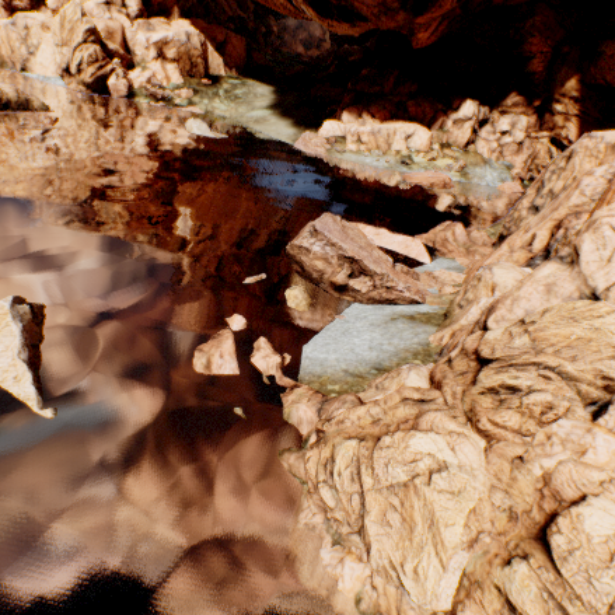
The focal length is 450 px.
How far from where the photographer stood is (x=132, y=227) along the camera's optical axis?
17.5 m

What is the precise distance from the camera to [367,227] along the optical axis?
22.0m

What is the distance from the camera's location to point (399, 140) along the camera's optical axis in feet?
140

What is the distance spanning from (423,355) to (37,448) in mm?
9149

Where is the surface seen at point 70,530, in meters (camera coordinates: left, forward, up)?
(3.74, 6.95, -3.48)

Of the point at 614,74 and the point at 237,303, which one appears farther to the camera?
the point at 614,74

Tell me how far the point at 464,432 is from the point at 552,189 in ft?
48.1

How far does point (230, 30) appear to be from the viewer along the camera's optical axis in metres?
64.2

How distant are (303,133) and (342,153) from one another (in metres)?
4.44

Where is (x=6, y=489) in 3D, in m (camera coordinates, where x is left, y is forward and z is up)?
(5.03, 7.26, -3.01)

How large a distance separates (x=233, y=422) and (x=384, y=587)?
4304 mm

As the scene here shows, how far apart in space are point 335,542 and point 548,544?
10.6 feet

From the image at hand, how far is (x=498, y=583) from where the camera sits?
19.3 feet

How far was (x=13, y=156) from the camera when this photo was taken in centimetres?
2289

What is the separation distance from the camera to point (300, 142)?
4077 cm

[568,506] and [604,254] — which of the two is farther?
[604,254]

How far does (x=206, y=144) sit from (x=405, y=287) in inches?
1018

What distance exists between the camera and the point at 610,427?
7.10 metres

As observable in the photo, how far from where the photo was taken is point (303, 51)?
74058mm

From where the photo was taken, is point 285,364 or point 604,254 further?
point 285,364

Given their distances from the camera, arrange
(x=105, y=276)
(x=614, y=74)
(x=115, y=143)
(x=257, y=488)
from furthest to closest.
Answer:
(x=614, y=74)
(x=115, y=143)
(x=105, y=276)
(x=257, y=488)

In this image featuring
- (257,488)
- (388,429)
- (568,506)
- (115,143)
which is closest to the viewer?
(568,506)

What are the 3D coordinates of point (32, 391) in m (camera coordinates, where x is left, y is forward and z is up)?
(5.69, 8.98, -1.72)
